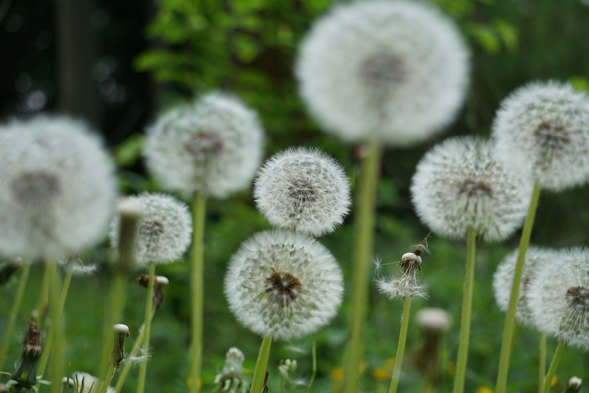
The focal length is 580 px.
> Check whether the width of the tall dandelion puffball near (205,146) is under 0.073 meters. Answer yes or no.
Yes.
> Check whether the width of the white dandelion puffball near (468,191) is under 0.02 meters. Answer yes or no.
No.
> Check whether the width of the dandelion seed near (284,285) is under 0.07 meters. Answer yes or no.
Yes.
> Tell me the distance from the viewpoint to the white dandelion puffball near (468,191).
Somewhere near 22 centimeters.
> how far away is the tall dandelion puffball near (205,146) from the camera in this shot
About 22 centimeters from the camera.
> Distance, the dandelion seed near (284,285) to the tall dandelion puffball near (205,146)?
They're about 6 centimeters apart.
